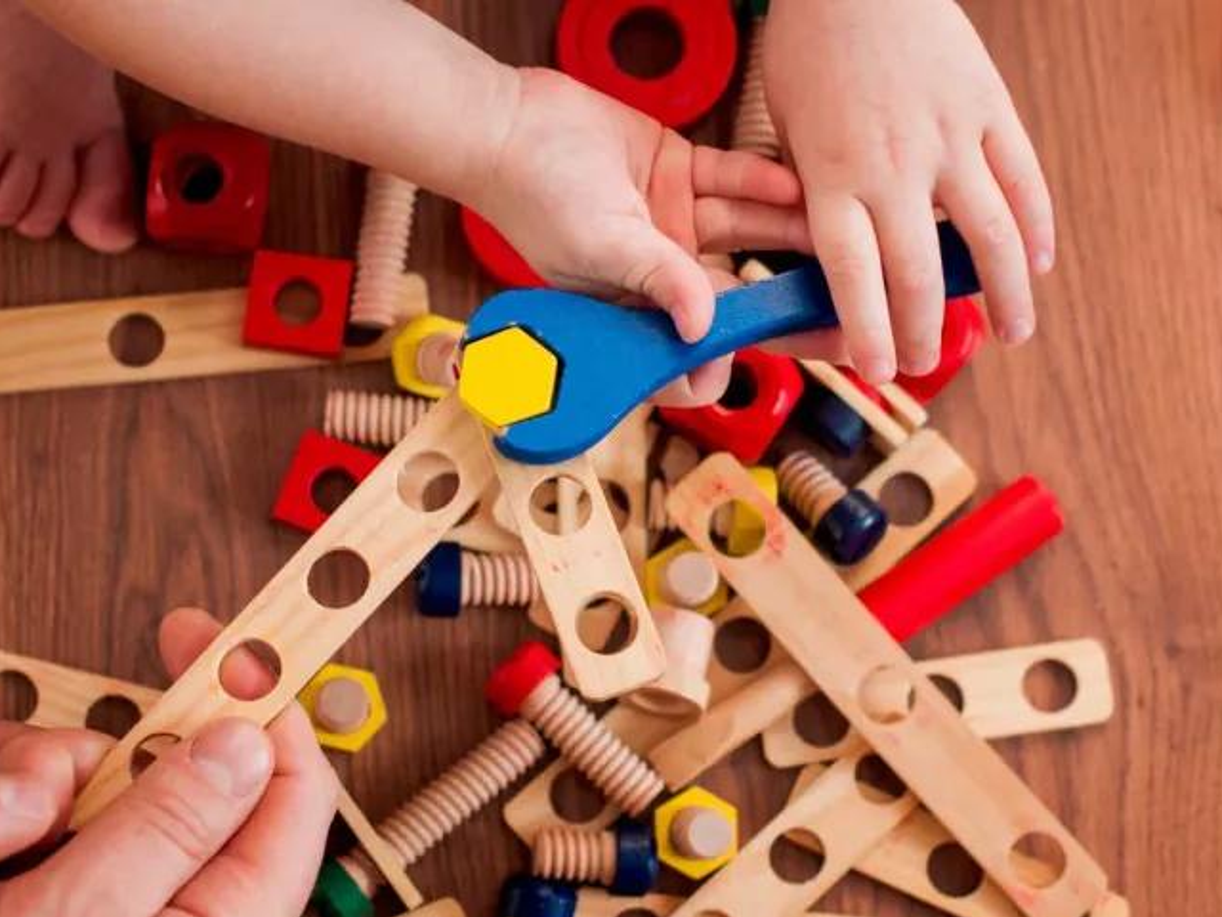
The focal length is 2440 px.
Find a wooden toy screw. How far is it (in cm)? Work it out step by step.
Pixel: (451, 799)
Edge pixels: (352, 877), (535, 730)
Size in pixels = sqrt((535 - 352)^2 + (877 - 730)^2) = 235 px
Physical size ≈ 6.1 cm
Depth = focal length * physical size / size in pixels = 2440 * 6.1 / 235 = 63.3 cm
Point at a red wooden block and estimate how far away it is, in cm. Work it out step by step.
Pixel: (747, 417)
Edge pixels: (694, 440), (800, 373)
Size in pixels = sqrt((800 - 694)^2 + (440 - 373)^2) = 125 px
Physical size ≈ 3.3 cm
Depth = focal length * physical size / size in pixels = 2440 * 3.3 / 125 = 64.4 cm
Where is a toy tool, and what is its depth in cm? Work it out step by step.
Pixel: (625, 352)
Edge pixels: (461, 398), (969, 260)
Size in pixels = sqrt((969 - 461)^2 + (398 - 260)^2) = 526 px
Physical size ≈ 11.7 cm
Depth = focal length * physical size / size in pixels = 2440 * 11.7 / 526 = 54.3 cm
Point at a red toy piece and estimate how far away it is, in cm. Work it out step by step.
Pixel: (965, 558)
Edge pixels: (877, 619), (1053, 497)
Size in pixels = sqrt((1053 - 877)^2 + (619 - 497)^2) = 214 px
Physical size ≈ 5.7 cm
Depth = focal length * physical size / size in pixels = 2440 * 5.7 / 214 = 65.0 cm
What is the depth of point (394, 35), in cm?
58.9
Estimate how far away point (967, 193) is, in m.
0.589
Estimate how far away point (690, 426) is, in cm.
65.0
